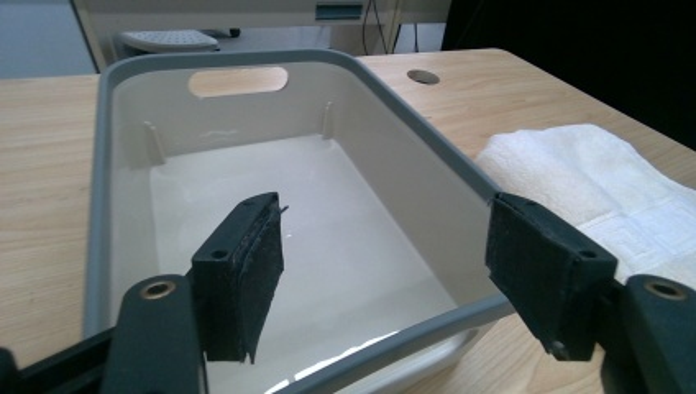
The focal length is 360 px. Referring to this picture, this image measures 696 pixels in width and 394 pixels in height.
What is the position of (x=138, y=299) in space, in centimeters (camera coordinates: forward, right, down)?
(6.2, -3.7, 1.8)

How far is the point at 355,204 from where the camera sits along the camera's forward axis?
0.986 ft

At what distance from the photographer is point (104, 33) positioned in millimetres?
1158

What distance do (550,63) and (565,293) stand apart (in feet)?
4.445

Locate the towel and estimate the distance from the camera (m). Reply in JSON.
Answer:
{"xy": [624, 192], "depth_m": 0.291}

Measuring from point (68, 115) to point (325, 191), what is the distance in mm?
270

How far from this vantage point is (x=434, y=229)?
248mm

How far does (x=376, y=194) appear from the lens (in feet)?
1.015

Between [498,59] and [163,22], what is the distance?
1139mm

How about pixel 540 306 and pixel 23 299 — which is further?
pixel 23 299

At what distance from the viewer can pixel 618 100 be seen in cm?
102.2

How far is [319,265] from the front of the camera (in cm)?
25.1

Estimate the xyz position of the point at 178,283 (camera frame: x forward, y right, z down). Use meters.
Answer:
(0.066, -0.032, 0.016)

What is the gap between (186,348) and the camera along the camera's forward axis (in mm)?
51

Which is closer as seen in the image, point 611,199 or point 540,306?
point 540,306

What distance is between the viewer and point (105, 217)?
0.498ft

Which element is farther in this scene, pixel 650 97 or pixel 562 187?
pixel 650 97

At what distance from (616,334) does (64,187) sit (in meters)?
0.346
